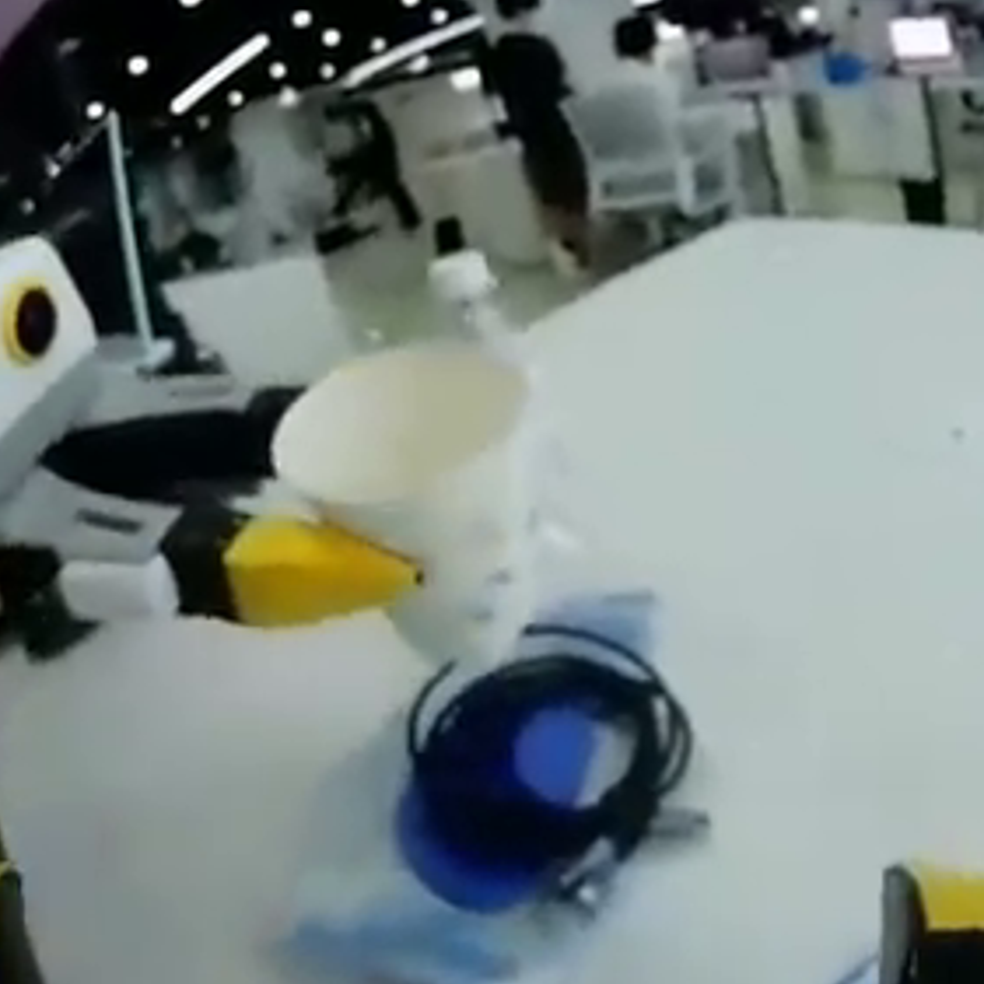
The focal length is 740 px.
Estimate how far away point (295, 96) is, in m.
4.28
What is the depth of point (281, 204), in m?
4.59
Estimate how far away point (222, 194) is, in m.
4.47
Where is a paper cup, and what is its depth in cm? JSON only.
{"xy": [411, 446], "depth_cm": 19.6}
